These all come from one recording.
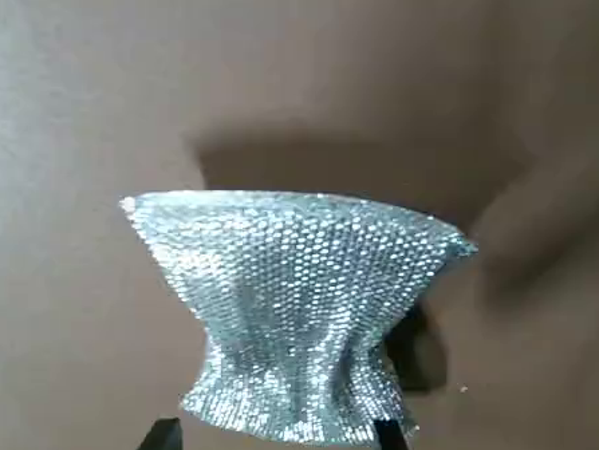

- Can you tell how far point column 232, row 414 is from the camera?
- 17.2 centimeters
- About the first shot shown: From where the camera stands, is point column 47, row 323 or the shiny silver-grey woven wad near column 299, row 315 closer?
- The shiny silver-grey woven wad near column 299, row 315
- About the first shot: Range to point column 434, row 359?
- 19.5 centimeters
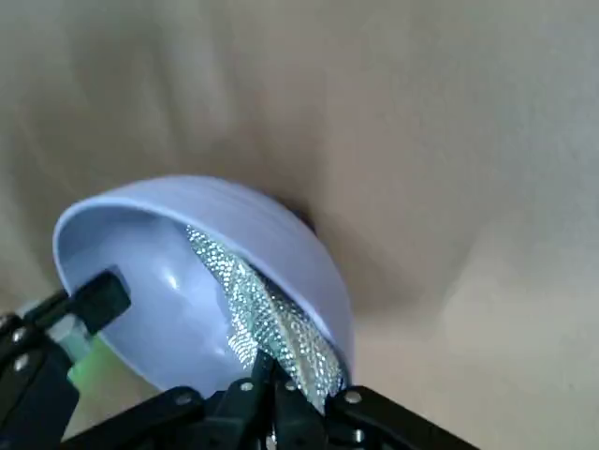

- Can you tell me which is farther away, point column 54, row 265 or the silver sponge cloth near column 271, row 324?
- Point column 54, row 265
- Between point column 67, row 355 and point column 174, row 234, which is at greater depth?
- Point column 174, row 234
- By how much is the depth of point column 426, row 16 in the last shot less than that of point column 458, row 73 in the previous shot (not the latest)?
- 2.2 centimeters
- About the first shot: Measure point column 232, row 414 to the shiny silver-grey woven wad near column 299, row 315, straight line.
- 5.1 centimeters
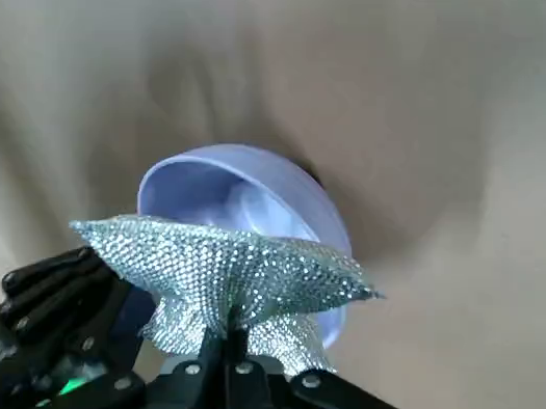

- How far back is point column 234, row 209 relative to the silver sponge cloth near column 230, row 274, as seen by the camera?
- 14.9 centimeters
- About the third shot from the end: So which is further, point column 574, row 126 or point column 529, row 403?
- Point column 529, row 403
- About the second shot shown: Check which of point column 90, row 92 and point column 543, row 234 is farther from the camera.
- Point column 90, row 92
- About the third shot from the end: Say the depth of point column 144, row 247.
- 17.0 centimeters
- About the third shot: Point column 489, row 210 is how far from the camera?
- 21.1 centimeters
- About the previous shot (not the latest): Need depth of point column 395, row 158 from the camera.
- 13.9 centimeters
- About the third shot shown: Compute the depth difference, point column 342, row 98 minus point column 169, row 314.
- 5.1 centimeters
